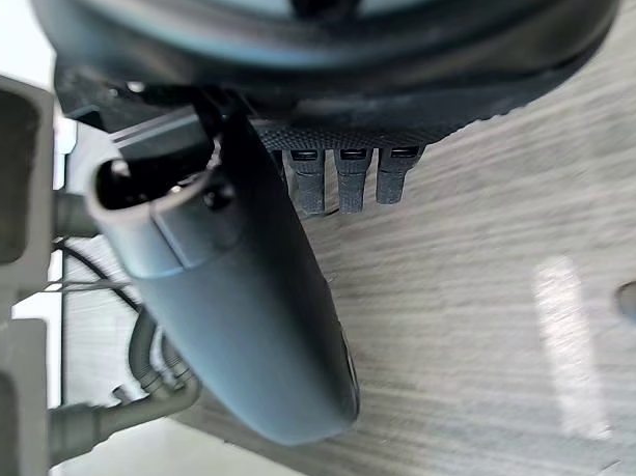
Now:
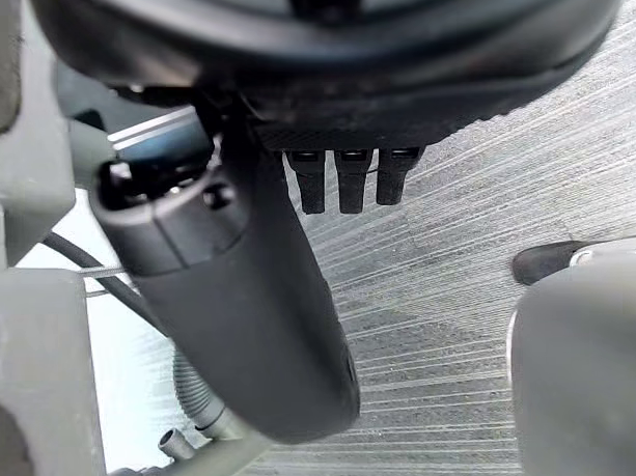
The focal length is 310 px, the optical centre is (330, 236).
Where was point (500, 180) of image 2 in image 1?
[409, 242]
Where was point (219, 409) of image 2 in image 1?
[154, 372]
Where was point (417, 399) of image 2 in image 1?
hidden
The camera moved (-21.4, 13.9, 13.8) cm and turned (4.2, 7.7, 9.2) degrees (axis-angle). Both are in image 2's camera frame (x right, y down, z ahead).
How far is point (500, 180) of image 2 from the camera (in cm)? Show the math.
In image 1: (409, 242)
Lens distortion: small
Without the rotation = (409, 242) rotated by (-4.2, -7.7, -9.2) degrees = (368, 255)
Disparity in x = 368 − 500 = -132 px
Pixels from centre = 368 − 330 = 38 px
Depth = (focal length × move right − pixels from centre × move ahead) / disparity = (310 × (-21.4) − 38 × 13.8) / (-132) = (-6634 − 524.4) / (-132) = -7158.4 / (-132) = 54.2 cm
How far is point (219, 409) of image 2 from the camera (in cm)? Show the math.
In image 1: (154, 372)
Lens distortion: small
Without the rotation = (154, 372) rotated by (-4.2, -7.7, -9.2) degrees = (115, 448)
Disparity in x = 115 − 219 = -104 px
Pixels from centre = 115 − 330 = -215 px
Depth = (focal length × move right − pixels from centre × move ahead) / disparity = (310 × (-21.4) − (-215) × 13.8) / (-104) = (-6634 − (-2967)) / (-104) = -3667 / (-104) = 35.3 cm
